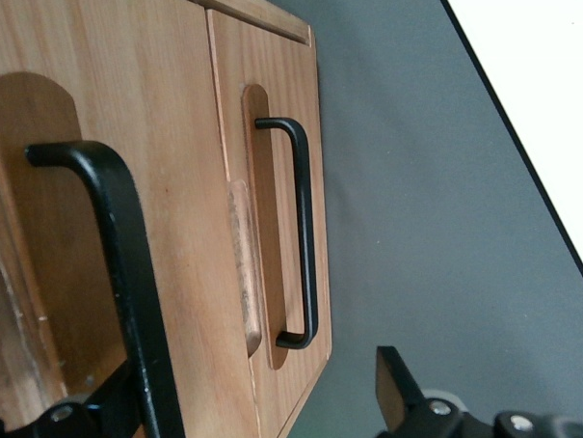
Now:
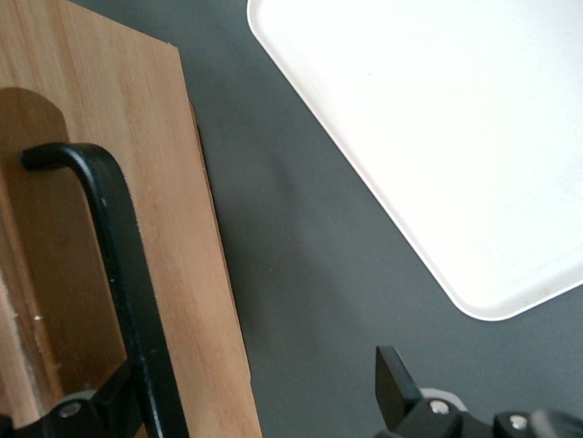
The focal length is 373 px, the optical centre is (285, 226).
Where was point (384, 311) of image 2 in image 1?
[510, 306]
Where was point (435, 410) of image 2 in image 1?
on the gripper
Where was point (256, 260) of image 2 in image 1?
[364, 229]
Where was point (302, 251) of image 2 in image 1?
[423, 227]
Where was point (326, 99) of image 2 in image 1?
[501, 51]
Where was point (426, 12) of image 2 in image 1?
out of view
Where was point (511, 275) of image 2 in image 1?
out of view
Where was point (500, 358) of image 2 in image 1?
out of view
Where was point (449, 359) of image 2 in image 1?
[577, 368]
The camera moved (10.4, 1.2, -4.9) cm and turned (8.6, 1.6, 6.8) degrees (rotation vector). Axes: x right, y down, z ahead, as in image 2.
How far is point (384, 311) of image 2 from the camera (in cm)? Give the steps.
Same point in image 1: (510, 306)
Lens distortion: small
Corrected for the turn = (510, 306) rotated by (-8.6, -1.6, -6.8) degrees = (516, 337)
Disparity in x = 516 - 384 = 132 px
Pixels from centre = 516 - 285 = 231 px
Depth = (focal length * move right - pixels from centre * move ahead) / disparity = (373 * 10.4 - 231 * (-4.9)) / 132 = (3879.2 - (-1131.9)) / 132 = 5011.1 / 132 = 38.0 cm
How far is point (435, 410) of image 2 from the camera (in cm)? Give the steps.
Same point in image 1: it moves with the camera, so can't triangulate
Depth: about 9.3 cm
